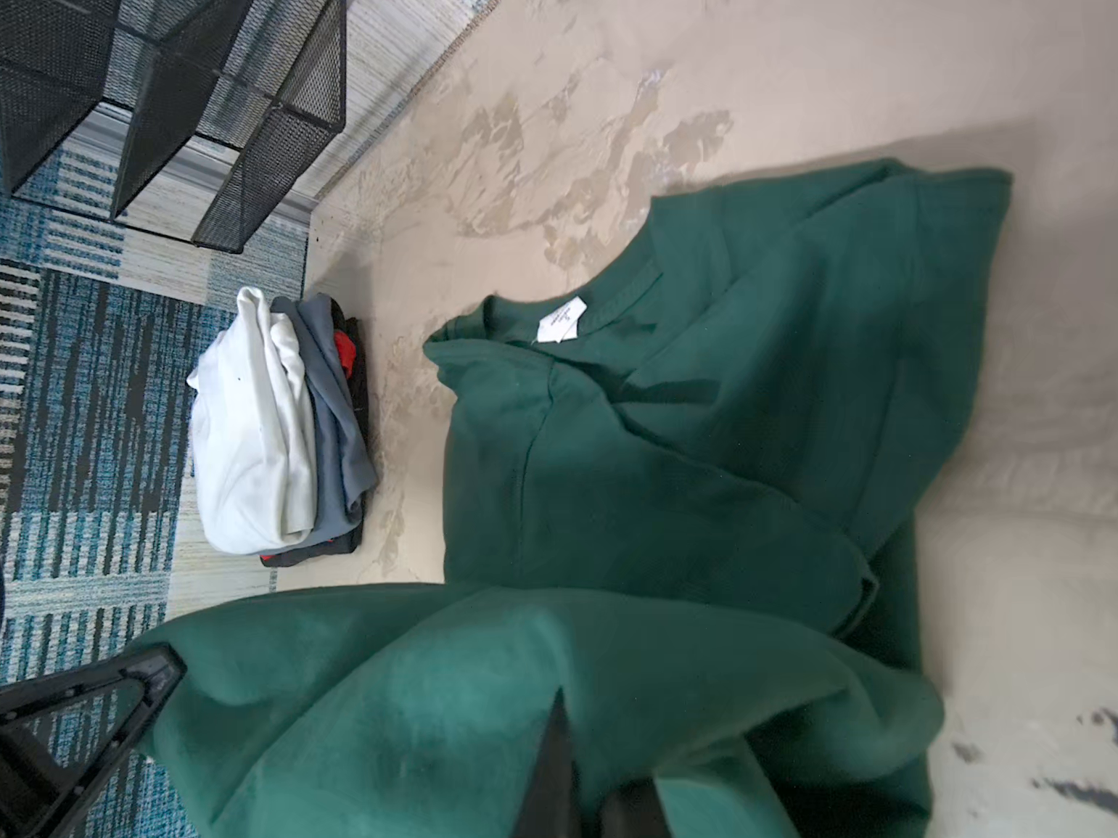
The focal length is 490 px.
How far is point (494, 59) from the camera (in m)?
0.373
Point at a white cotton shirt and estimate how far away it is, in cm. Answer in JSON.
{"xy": [252, 408], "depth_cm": 45.3}
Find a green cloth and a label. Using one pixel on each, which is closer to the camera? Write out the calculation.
Green cloth: pixel (693, 463), depth ≈ 19.7 cm
Label: pixel (558, 323), depth ≈ 28.2 cm
Depths: 19.7 < 28.2
Answer: green cloth
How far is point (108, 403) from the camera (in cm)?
58.1
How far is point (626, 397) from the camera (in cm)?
23.2
